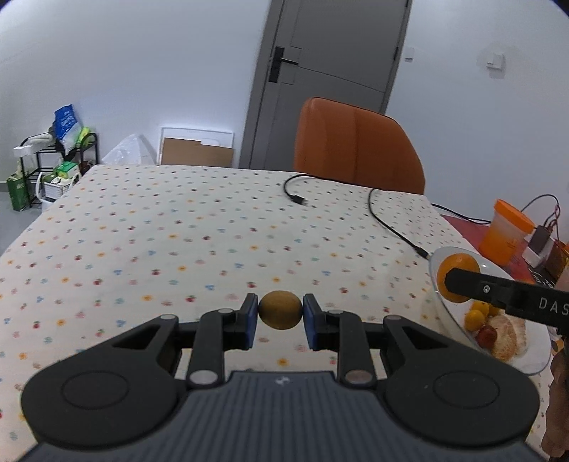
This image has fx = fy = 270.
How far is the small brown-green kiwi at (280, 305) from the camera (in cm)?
14.5
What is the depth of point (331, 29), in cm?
122.0
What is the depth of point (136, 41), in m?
1.075
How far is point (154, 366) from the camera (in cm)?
5.9
